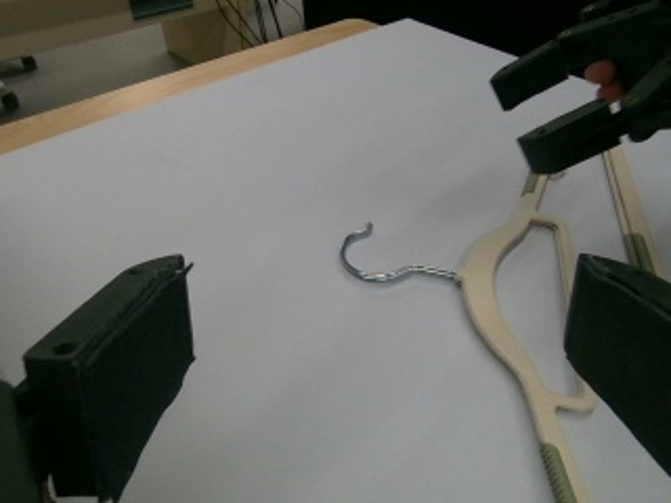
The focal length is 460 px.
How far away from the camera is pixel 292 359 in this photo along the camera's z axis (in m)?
0.251

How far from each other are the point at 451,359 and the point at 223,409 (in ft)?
0.412

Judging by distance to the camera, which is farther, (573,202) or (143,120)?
(143,120)

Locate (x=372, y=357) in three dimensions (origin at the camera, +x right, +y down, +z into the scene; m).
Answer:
(0.020, 0.059, 0.253)

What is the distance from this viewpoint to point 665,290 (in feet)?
0.251

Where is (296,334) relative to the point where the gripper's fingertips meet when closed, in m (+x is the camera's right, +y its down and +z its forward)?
(-0.031, 0.040, 0.149)

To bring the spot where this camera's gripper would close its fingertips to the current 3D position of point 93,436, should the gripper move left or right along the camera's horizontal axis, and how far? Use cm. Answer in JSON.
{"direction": "left", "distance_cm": 4.3}

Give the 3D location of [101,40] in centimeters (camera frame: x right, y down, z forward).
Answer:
(-107.7, -97.1, 207.0)

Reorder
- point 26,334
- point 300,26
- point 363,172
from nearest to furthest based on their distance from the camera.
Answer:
point 26,334 → point 363,172 → point 300,26

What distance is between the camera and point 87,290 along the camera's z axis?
11.03 inches

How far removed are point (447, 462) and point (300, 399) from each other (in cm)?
7.7

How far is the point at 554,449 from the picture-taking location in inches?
8.48

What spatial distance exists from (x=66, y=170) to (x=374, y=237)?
10.18 inches

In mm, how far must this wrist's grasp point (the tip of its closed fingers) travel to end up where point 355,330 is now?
157

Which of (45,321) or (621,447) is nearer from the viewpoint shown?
(621,447)

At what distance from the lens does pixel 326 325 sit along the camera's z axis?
268 millimetres

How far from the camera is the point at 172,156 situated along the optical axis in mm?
389

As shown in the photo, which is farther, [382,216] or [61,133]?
[61,133]

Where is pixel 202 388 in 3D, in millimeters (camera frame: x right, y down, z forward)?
(-69, 72, 236)

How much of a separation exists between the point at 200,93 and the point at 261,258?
25.3cm

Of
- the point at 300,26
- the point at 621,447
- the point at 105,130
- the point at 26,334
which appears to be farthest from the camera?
the point at 300,26

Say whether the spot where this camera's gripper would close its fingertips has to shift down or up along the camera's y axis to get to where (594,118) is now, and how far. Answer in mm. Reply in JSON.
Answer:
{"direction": "up", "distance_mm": 69}

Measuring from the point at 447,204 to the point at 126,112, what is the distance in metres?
0.347

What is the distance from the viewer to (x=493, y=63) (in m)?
0.548

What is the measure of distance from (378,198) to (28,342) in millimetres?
248

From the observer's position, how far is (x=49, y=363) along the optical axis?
61 millimetres

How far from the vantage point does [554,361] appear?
0.834 feet
